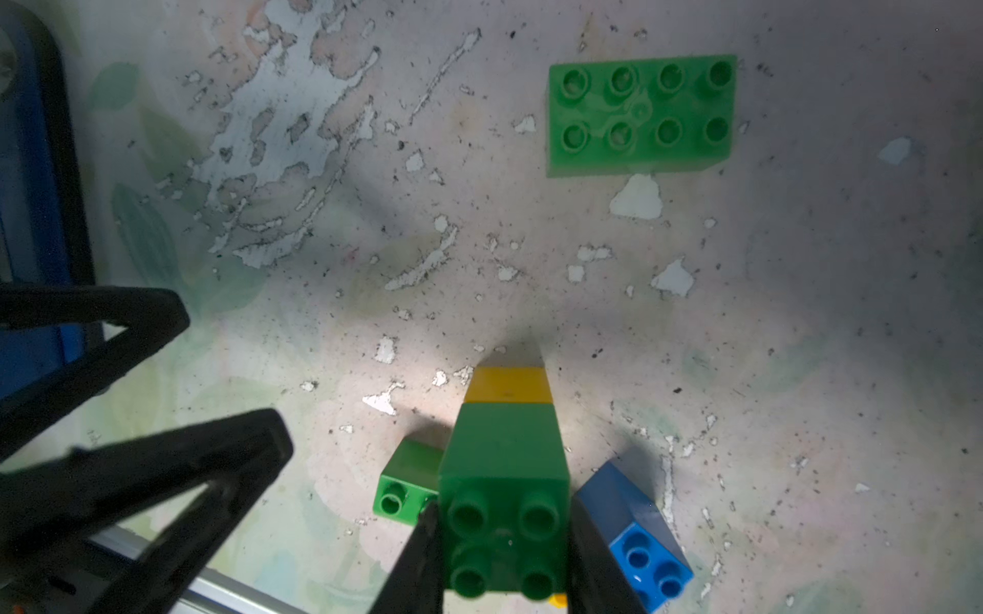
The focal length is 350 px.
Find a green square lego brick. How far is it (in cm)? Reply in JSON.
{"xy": [640, 116], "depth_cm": 12.2}
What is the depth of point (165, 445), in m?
0.061
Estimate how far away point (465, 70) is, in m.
0.142
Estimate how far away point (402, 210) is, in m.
0.151
